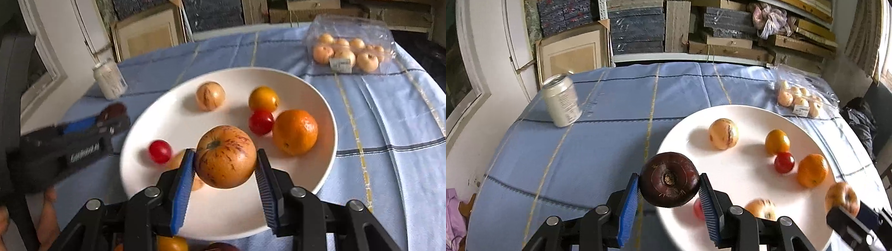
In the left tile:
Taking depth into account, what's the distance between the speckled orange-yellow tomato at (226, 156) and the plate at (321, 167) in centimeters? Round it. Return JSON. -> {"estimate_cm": 10}
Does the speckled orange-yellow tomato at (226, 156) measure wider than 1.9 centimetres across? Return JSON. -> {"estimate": true}
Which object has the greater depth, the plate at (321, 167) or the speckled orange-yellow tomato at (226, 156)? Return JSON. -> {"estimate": "plate"}
